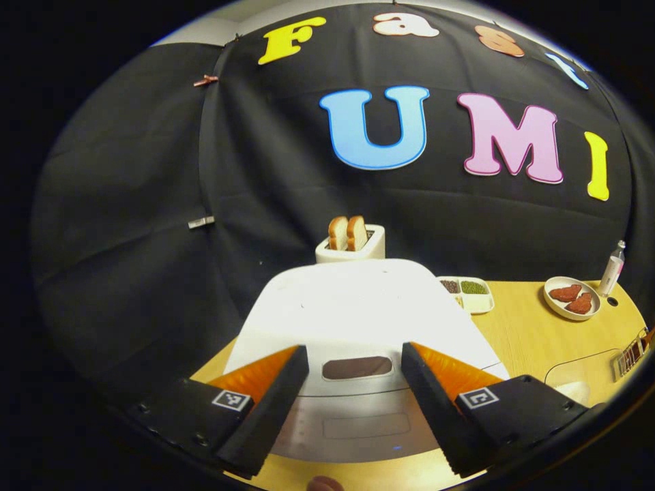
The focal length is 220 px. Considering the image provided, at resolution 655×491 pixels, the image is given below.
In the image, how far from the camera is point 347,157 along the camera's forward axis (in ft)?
1.947

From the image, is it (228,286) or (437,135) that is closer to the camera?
(437,135)

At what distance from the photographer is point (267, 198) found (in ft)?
2.410

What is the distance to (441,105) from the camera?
42.5 centimetres

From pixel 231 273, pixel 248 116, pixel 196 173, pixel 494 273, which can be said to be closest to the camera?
pixel 494 273

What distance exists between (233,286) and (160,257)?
1.180 feet

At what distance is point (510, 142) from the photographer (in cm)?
36.9

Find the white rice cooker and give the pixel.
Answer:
(355, 307)

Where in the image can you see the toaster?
(351, 256)

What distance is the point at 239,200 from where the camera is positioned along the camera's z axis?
0.764 metres

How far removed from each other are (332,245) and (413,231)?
28.9 centimetres

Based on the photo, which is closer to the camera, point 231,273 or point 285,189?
point 285,189

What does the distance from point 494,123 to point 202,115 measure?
40.77 inches

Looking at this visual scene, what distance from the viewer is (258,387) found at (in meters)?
0.086

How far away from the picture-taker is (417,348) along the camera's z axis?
0.423ft

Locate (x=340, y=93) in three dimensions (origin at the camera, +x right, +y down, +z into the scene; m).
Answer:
(0.025, -0.532, 0.515)

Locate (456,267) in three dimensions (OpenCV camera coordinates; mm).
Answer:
(389, 76, 578)

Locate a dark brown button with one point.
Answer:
(357, 367)

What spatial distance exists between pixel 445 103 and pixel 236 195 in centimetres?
78.3

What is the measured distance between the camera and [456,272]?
58.3cm
